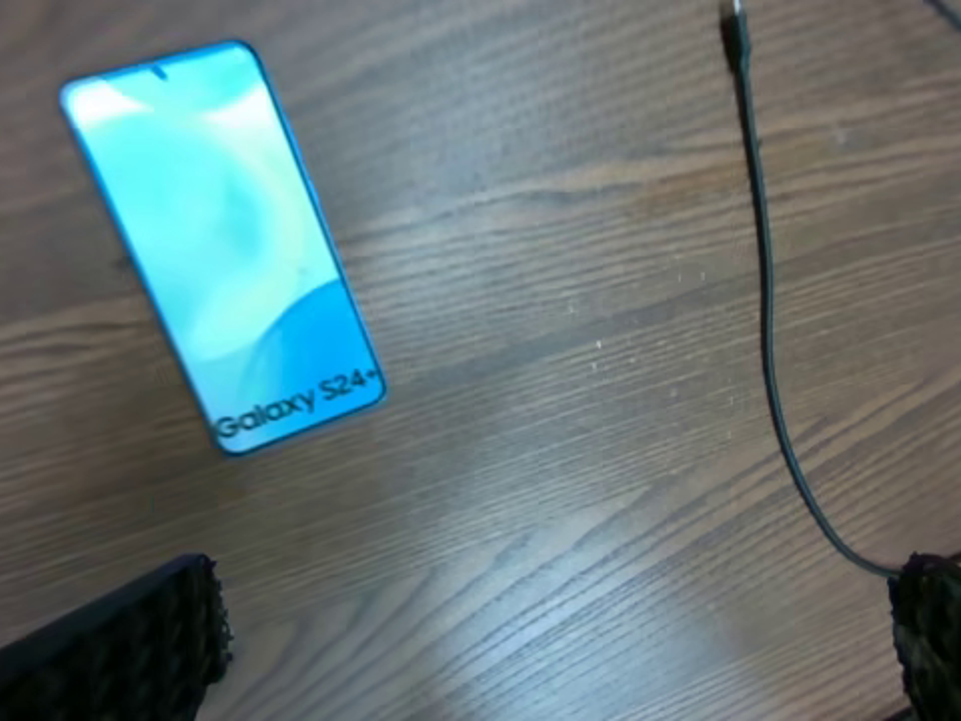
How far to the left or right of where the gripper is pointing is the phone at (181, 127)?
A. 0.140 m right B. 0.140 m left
B.
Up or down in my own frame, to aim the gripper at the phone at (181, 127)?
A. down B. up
B.
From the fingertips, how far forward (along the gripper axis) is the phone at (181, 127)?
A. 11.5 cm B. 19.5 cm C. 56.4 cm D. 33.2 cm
B.
